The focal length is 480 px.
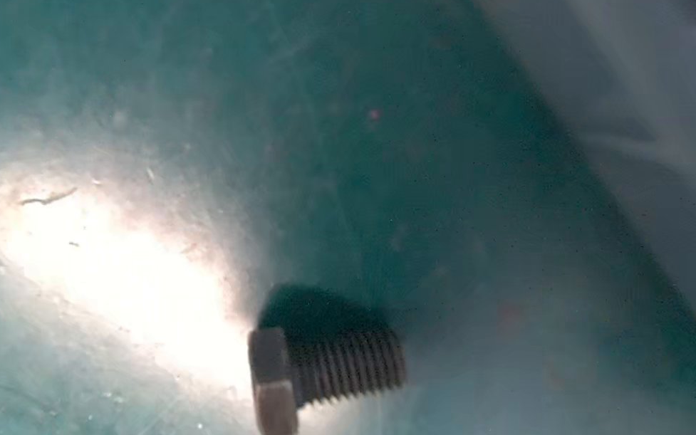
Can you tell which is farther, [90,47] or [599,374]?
[599,374]

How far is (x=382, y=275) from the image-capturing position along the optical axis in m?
0.111

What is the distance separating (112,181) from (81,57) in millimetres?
25

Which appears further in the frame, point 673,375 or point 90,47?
point 673,375

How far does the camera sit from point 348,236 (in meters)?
0.108

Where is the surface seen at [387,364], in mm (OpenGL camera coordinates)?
(8, -31, -109)

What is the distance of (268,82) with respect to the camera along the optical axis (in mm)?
99

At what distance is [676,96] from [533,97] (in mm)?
26

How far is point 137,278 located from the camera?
0.351ft

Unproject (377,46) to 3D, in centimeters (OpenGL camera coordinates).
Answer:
(0.5, 3.1, -9.9)

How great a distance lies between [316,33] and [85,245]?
0.224 feet

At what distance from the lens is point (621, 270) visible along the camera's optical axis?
113 millimetres

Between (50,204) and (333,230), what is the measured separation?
6.5 centimetres

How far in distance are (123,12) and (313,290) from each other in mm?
68

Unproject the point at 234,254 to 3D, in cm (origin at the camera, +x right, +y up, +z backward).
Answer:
(-2.7, -0.8, -10.7)

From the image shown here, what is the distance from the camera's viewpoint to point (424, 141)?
10.4 centimetres

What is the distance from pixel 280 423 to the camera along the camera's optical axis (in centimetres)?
9.7

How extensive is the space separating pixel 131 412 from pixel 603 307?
11.5 cm

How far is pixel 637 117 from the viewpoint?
105mm

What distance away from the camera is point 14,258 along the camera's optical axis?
0.104m
